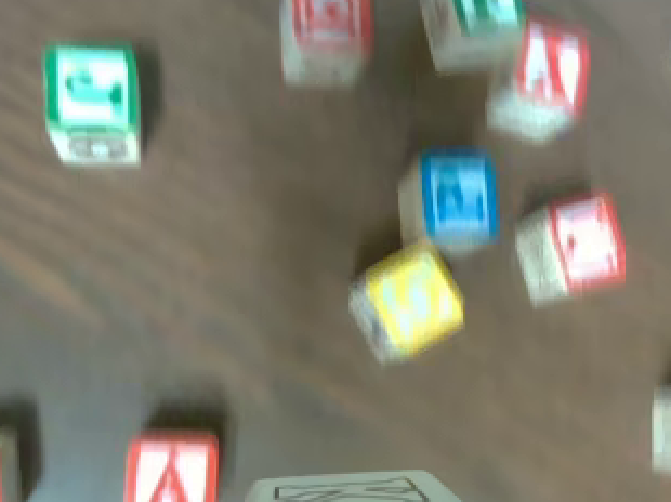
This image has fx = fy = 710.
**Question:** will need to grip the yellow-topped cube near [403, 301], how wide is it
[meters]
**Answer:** Somewhere near 0.040 meters.

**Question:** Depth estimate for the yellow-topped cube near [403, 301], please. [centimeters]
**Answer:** I'd estimate 26.2 centimeters.

